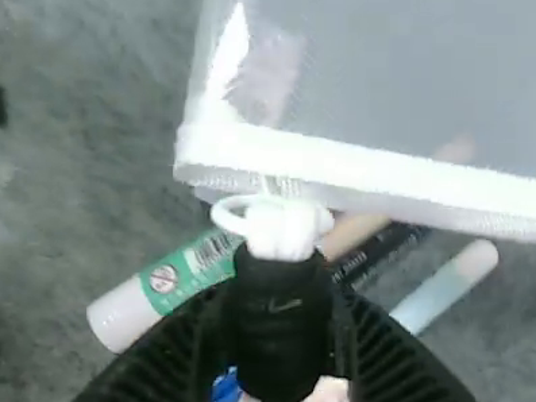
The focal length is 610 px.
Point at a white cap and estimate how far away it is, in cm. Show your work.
Location: (122, 316)
Opposite edges: (95, 334), (148, 300)
Apparent span = √((148 - 95)² + (334 - 300)²) = 63 px
Physical span ≈ 2.0 cm
Depth = focal length × physical span / apparent span = 610 × 2.0 / 63 = 19.4 cm
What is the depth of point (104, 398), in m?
0.09
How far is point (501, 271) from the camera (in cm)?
21.8
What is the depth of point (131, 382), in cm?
9.6
